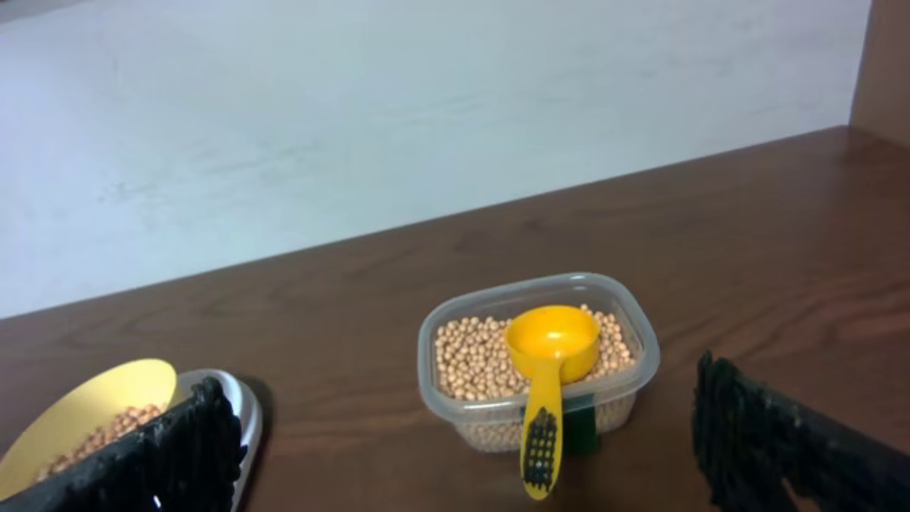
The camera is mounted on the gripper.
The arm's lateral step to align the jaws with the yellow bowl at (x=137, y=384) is 25.8 cm to the left.
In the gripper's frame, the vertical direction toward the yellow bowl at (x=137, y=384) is down.
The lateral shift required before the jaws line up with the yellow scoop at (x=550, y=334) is 7.3 cm to the right.
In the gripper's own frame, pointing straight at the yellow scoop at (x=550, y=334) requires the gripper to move down.
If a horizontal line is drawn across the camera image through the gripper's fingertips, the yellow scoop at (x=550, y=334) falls above it.
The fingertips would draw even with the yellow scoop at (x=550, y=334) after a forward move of 21.7 cm.
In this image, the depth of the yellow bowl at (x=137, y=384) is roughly 37.5 cm.
